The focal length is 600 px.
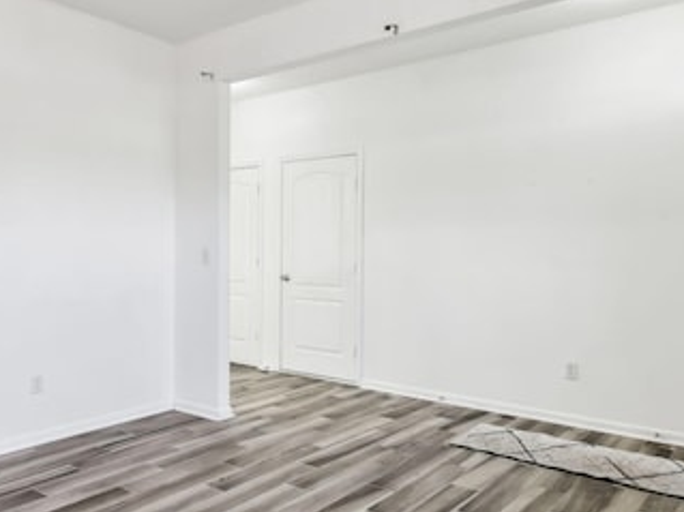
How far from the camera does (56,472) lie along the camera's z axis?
125 inches

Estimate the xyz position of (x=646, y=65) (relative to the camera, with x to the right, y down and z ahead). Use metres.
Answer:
(1.98, -1.29, 4.50)

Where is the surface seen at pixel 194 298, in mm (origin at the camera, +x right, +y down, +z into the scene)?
(-1168, 335, 4539)

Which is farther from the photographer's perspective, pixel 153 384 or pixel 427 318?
pixel 427 318

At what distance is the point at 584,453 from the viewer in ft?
13.3

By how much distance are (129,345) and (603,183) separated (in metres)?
3.59

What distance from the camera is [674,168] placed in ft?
14.6

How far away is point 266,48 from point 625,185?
8.68 ft

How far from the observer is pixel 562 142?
15.7 ft

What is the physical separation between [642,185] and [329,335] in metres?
2.79

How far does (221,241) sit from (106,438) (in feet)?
5.31

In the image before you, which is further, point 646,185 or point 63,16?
point 646,185

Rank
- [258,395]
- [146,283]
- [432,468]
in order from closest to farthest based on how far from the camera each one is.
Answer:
[432,468]
[146,283]
[258,395]

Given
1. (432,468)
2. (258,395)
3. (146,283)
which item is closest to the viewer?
(432,468)

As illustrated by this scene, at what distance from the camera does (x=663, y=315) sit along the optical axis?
14.7ft

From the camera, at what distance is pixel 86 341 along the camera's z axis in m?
3.91

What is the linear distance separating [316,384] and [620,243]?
2725 mm

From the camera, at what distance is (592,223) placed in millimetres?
4689

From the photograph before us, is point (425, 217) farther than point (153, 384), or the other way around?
point (425, 217)

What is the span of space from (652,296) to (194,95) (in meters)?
3.53

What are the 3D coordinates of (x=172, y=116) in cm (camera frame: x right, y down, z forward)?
(-137, -112, 462)

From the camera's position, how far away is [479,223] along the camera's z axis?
5.11 meters

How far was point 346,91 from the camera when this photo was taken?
5.74 m
